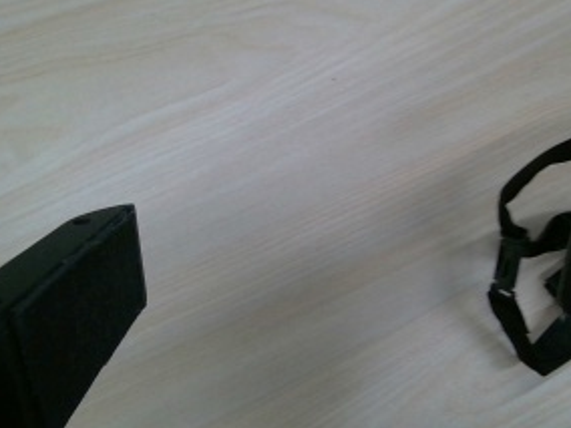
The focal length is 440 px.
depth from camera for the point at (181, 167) 18.2 cm
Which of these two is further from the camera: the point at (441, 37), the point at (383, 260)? the point at (441, 37)
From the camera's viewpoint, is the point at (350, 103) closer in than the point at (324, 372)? no
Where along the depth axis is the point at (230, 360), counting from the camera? 16.2 cm
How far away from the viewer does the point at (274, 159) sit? 18.3 cm
